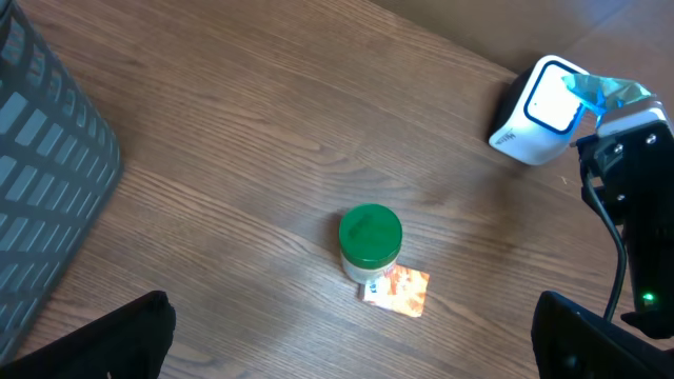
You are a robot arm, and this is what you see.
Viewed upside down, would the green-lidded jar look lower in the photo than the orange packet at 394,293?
yes
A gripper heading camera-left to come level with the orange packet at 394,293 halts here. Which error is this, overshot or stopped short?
overshot
